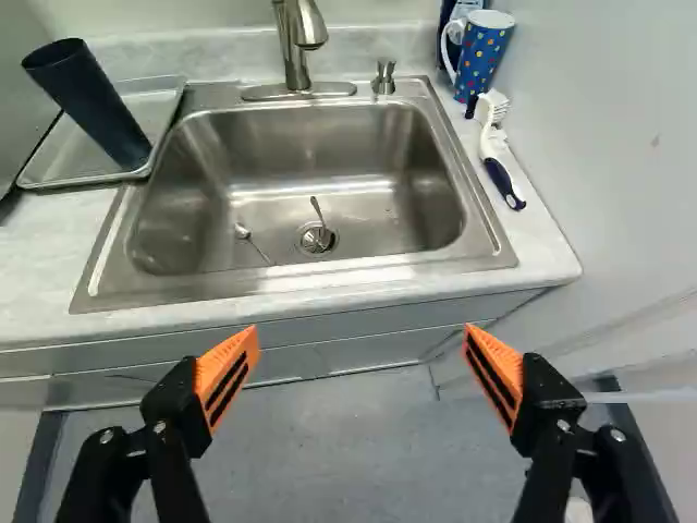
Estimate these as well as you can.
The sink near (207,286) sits 14 inches from the camera.
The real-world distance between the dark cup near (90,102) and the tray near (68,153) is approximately 6 inches.
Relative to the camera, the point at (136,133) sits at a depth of 18 inches.
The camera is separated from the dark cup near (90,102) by 15 inches.
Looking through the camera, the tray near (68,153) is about 18 inches away.
